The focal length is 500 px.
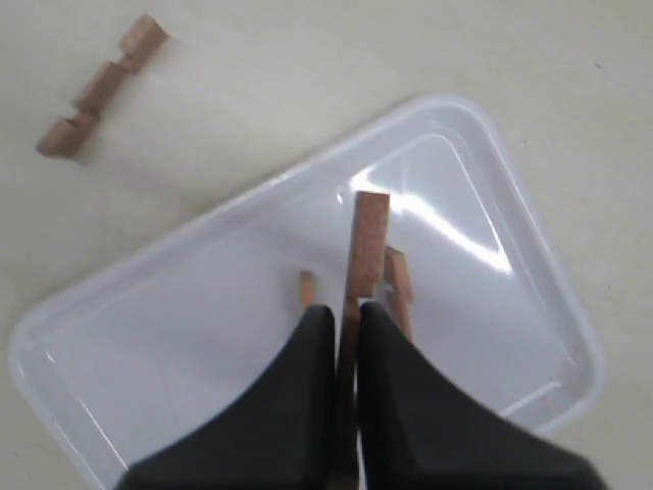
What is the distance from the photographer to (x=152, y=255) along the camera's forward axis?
24.3 cm

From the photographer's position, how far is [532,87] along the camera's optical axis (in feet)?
0.833

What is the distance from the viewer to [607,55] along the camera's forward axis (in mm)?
256

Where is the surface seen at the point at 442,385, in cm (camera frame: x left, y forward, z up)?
(-1.8, 7.9, -2.5)

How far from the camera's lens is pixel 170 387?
25.5 centimetres

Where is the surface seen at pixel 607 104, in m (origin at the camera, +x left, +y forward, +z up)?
(-0.144, 0.260, 0.061)

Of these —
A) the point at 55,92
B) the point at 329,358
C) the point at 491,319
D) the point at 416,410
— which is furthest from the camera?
the point at 491,319

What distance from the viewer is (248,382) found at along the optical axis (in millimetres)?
259

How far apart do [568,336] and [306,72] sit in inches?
7.66

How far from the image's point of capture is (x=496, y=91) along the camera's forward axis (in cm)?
25.2

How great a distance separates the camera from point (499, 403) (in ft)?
0.896

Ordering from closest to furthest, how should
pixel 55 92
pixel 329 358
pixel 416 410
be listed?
pixel 416 410
pixel 329 358
pixel 55 92

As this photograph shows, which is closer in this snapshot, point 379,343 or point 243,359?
point 379,343

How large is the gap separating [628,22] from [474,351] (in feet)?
0.606

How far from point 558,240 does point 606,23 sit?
111mm

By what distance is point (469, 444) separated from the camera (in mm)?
60

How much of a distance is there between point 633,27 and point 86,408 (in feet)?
1.097

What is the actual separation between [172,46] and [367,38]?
0.301 ft

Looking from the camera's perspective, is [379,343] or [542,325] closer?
[379,343]

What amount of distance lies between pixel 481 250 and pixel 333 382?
0.176m

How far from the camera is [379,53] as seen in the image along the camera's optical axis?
0.244 metres

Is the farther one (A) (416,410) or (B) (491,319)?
(B) (491,319)

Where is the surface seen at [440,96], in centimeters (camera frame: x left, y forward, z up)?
(-5.6, 24.5, 6.2)
